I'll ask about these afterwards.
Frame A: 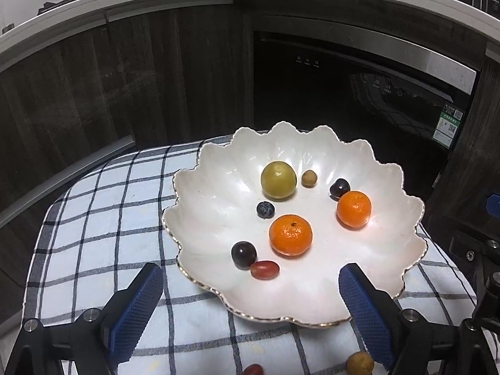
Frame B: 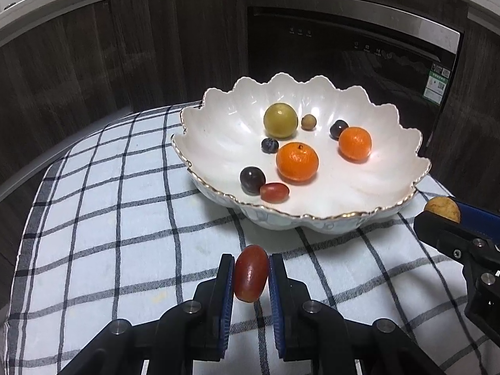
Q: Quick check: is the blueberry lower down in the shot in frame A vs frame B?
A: Yes.
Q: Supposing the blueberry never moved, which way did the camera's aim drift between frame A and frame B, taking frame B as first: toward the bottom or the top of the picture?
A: The top.
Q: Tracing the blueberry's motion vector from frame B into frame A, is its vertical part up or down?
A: Down.
